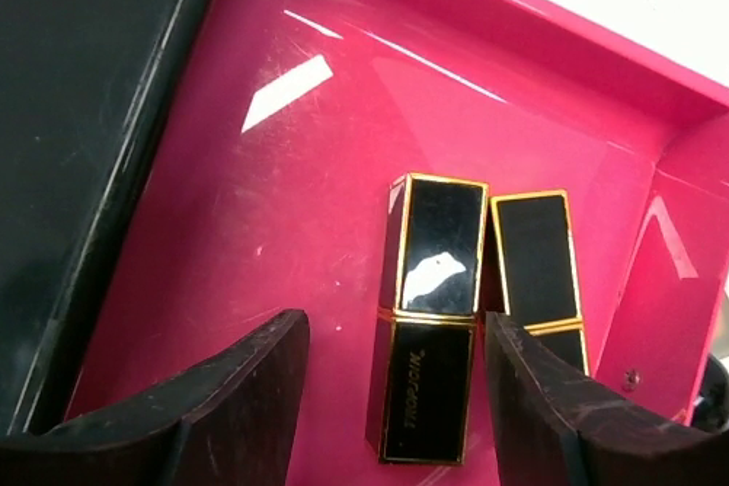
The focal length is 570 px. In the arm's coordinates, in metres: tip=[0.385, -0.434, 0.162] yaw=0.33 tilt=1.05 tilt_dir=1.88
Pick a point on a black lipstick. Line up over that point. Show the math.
Black lipstick: at (432, 320)
Spot straight below the gripper: (393, 324)
Offset right in the picture ≈ 0.010 m
Offset up in the picture ≈ 0.001 m
Picture right, in the arm's axes = (cos(yaw), sin(yaw)) = (cos(0.33), sin(0.33)) = (0.946, 0.324)
Picture up, in the arm's axes = (-sin(yaw), cos(yaw)) = (-0.324, 0.946)
Move = offset right · picture right + offset up · picture up = 0.010 · (0.946, 0.324) + 0.001 · (-0.324, 0.946) = (0.009, 0.004) m
Target = tip + move = (0.385, -0.434) + (0.009, 0.004) = (0.394, -0.430) m
Length of the move = √(0.009² + 0.004²) = 0.010 m
Lined up before the move (within 0.02 m)? 0.010 < 0.02, so yes
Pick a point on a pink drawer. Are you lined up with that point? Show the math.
Pink drawer: at (687, 124)
Spot straight below the gripper: (393, 324)
Offset right in the picture ≈ 0.087 m
Offset up in the picture ≈ 0.060 m
Picture right, in the arm's axes = (cos(yaw), sin(yaw)) = (cos(0.33), sin(0.33)) = (0.946, 0.324)
Picture up, in the arm's axes = (-sin(yaw), cos(yaw)) = (-0.324, 0.946)
Move = offset right · picture right + offset up · picture up = 0.087 · (0.946, 0.324) + 0.060 · (-0.324, 0.946) = (0.063, 0.085) m
Target = tip + move = (0.385, -0.434) + (0.063, 0.085) = (0.448, -0.349) m
Length of the move = √(0.063² + 0.085²) = 0.106 m
Lined up (within 0.02 m)? 0.106 ≥ 0.02, so no
